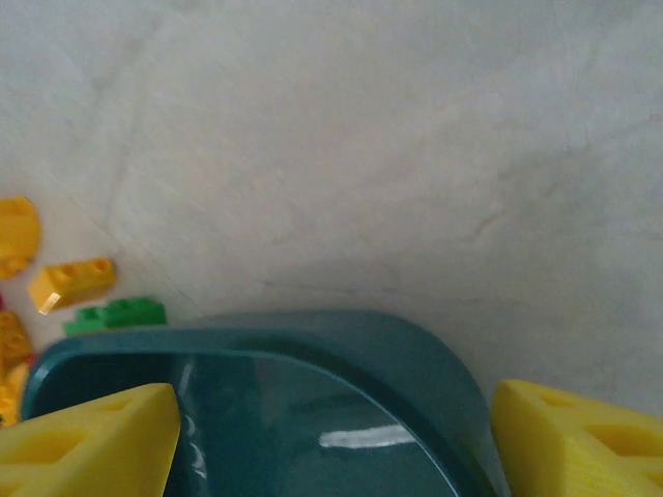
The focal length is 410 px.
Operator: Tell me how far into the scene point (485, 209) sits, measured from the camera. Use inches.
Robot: 5.0 in
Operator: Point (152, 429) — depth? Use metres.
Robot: 0.082 m
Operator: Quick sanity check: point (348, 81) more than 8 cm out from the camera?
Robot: yes
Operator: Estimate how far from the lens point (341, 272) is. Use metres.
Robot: 0.152 m
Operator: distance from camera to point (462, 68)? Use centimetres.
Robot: 12.4 cm
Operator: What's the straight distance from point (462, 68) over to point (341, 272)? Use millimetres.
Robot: 79 mm
